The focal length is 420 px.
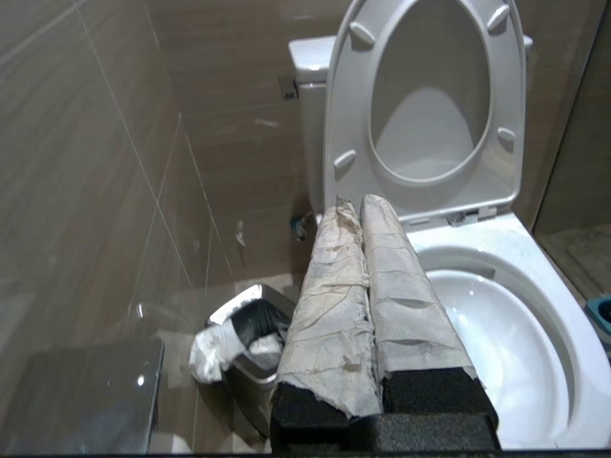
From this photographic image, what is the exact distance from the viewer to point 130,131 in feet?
2.08

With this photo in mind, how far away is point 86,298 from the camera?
0.43 m

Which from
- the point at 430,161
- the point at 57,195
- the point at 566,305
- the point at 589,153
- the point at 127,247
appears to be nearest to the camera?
the point at 57,195

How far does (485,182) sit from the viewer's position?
2.597 feet

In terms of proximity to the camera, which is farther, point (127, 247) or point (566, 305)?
point (566, 305)

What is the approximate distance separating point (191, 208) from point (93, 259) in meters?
0.50

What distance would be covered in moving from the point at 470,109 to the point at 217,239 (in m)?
0.79

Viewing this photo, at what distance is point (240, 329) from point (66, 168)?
0.59 meters

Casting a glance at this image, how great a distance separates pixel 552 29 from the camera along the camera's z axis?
939 millimetres

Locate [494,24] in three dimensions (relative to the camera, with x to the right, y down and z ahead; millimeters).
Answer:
(300, -324, 638)

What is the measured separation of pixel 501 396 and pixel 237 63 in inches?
33.36

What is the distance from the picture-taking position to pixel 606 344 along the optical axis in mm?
896

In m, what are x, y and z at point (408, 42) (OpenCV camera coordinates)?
(0.164, -0.296, 0.646)

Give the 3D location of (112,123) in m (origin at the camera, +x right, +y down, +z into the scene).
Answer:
(-0.262, -0.143, 0.567)

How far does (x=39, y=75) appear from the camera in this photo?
407mm

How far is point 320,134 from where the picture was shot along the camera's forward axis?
74.3cm

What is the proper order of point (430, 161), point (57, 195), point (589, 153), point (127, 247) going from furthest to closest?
1. point (589, 153)
2. point (430, 161)
3. point (127, 247)
4. point (57, 195)

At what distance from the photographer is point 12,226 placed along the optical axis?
1.094 feet

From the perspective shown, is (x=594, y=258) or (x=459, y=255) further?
(x=594, y=258)

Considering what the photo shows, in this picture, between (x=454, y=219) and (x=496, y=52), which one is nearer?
(x=496, y=52)

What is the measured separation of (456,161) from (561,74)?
0.50 meters

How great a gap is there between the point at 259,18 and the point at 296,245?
65.8cm

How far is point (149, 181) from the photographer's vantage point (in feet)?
2.25
